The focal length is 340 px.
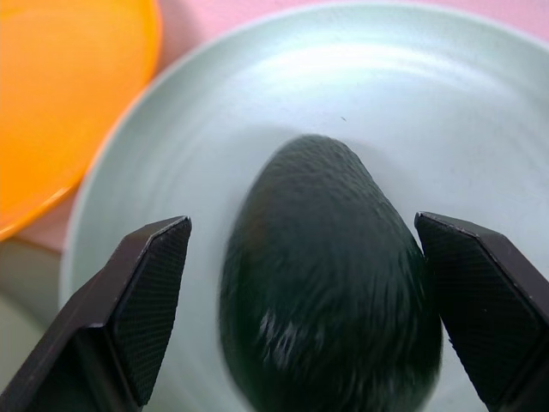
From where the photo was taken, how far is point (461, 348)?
3.08 inches

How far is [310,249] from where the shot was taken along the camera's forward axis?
0.081 meters

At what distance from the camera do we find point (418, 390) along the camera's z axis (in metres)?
0.072

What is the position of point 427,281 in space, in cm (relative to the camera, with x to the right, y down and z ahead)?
(4.0, 1.9, 8.6)

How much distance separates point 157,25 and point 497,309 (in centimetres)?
17.9

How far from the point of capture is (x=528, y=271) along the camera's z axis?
2.57 inches

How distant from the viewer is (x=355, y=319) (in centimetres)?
7.1

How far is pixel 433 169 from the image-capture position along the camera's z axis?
132mm

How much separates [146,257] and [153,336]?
0.018 m

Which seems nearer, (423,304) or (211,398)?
(423,304)

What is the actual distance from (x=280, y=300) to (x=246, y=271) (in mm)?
14

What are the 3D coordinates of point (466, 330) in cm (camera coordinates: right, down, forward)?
(4.5, 2.9, 7.7)

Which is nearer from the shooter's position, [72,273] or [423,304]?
[423,304]

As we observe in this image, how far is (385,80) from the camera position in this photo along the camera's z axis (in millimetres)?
150

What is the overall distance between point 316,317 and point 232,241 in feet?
0.128

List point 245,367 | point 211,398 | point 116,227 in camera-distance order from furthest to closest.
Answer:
point 116,227 > point 211,398 > point 245,367

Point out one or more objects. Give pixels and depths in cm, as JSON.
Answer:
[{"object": "avocado", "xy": [330, 284], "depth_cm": 7.5}]

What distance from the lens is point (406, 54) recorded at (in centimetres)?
15.2
